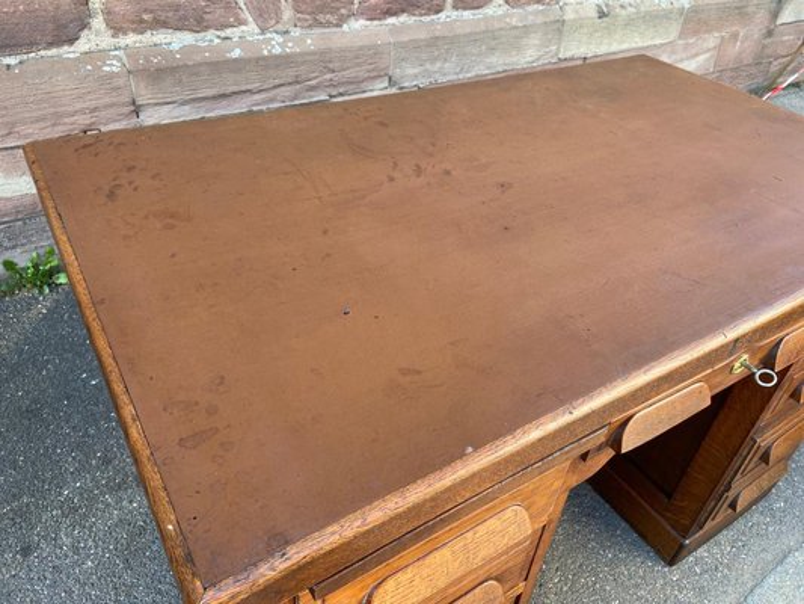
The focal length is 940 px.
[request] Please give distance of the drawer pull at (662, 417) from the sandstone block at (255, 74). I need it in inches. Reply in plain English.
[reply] From the drawer pull at (662, 417) to the sandstone block at (255, 74) it is 46.9in.
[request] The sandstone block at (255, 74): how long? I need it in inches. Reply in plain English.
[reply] The longest measurement of the sandstone block at (255, 74) is around 21.5in.
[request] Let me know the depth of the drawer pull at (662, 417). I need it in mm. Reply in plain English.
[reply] From the viewpoint of this photo, the drawer pull at (662, 417) is 1251mm away.
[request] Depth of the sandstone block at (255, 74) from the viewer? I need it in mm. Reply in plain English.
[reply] Seen from the camera, the sandstone block at (255, 74) lies at a depth of 2009mm.
